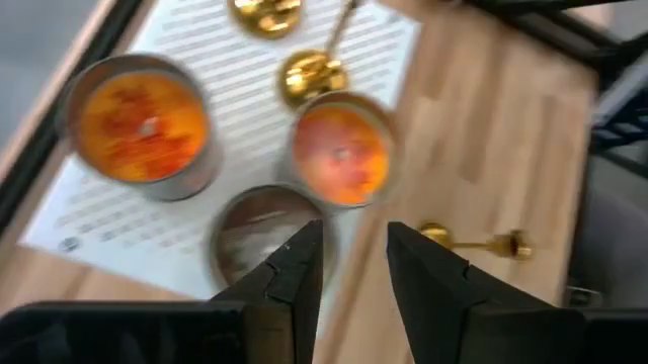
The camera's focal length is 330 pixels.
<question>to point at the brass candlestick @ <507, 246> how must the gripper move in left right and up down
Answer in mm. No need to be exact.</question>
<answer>Right 169 millimeters, down 112 millimeters.</answer>
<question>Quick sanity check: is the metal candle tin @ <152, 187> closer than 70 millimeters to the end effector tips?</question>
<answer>No.</answer>
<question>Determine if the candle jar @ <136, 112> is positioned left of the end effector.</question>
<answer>Yes.</answer>
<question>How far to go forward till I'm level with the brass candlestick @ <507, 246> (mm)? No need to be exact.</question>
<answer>~187 millimeters.</answer>
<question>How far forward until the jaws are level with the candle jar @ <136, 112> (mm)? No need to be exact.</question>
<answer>~96 millimeters.</answer>
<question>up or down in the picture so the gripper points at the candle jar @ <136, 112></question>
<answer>Up.</answer>
